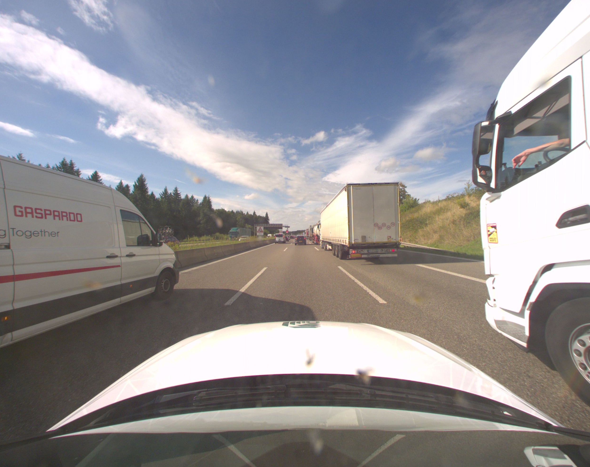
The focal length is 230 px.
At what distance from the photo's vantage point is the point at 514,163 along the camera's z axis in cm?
247

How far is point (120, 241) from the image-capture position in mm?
4256

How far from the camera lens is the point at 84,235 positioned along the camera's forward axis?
3681 millimetres

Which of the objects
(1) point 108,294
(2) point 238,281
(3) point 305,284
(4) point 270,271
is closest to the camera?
(1) point 108,294

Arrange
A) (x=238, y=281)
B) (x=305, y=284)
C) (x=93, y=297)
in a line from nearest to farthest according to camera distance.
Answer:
(x=93, y=297) → (x=305, y=284) → (x=238, y=281)

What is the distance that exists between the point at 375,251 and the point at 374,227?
1280 mm

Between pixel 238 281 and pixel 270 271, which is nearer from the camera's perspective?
pixel 238 281

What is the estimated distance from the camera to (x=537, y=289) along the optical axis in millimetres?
2292

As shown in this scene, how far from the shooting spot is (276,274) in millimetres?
9090

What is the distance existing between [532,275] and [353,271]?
7108mm

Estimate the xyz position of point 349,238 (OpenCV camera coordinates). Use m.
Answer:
(2.71, 0.22, 11.22)

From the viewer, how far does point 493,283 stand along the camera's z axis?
2.86 m

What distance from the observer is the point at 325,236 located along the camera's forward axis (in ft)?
69.4

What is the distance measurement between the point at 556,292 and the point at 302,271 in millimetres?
7699

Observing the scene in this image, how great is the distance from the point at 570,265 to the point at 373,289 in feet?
14.6

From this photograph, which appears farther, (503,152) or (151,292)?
(151,292)

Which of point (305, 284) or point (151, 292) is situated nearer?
point (151, 292)

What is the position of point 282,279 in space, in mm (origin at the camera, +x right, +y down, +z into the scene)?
(-402, 1563, 7968)

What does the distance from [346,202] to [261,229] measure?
33.0 metres

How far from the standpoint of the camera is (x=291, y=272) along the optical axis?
9.31 m

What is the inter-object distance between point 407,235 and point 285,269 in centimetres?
2585

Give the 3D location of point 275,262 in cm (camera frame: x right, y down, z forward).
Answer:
(-111, 164, 1319)

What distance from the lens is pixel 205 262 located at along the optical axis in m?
14.3
